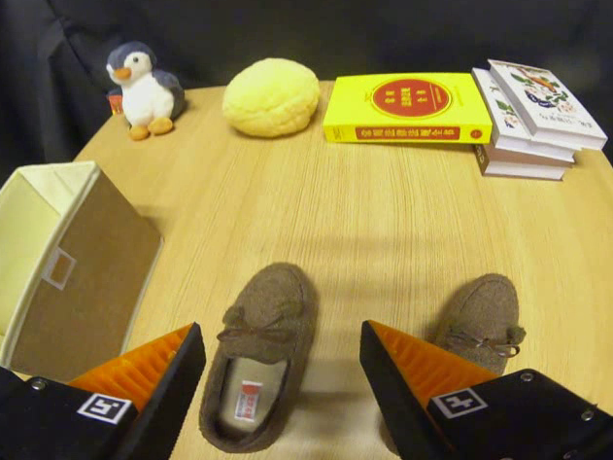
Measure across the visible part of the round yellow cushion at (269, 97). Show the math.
Actual span ≈ 16.3 cm
Edge pixels: (223, 97), (319, 97)
Apparent span = 319 − 223 = 96 px
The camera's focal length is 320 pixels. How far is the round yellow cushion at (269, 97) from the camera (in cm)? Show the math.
Depth = focal length × actual span / apparent span = 320 × 16.3 / 96 = 54.3 cm
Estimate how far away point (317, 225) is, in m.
0.42
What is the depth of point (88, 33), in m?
0.79
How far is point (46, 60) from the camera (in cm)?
74.1
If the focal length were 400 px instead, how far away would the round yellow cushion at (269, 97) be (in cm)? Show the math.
Depth = focal length × actual span / apparent span = 400 × 16.3 / 96 = 67.9 cm
